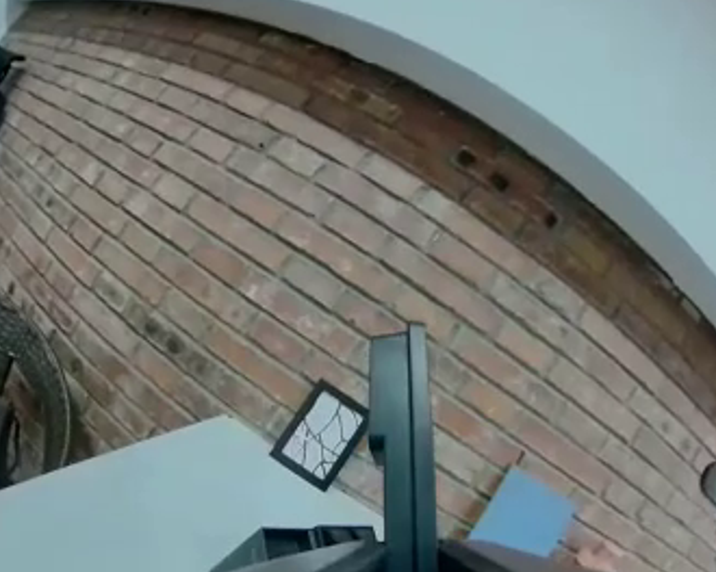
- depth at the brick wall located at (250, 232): 60.4 cm
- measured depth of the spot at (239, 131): 65.9 cm
